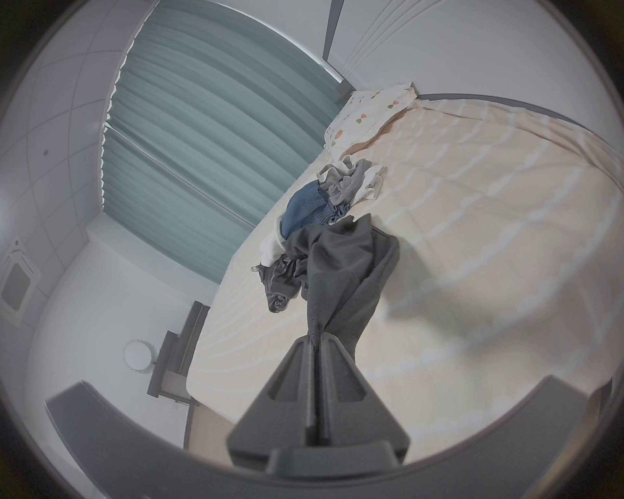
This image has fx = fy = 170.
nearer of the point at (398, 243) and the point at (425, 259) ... The point at (425, 259).
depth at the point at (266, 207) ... 1834 millimetres.
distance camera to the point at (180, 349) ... 1839 millimetres.
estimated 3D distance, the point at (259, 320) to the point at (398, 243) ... 465 millimetres.
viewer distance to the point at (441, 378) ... 116 millimetres.
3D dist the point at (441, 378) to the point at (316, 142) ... 1679 millimetres.
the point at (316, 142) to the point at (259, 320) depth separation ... 872 millimetres.
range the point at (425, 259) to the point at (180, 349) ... 3001 millimetres.
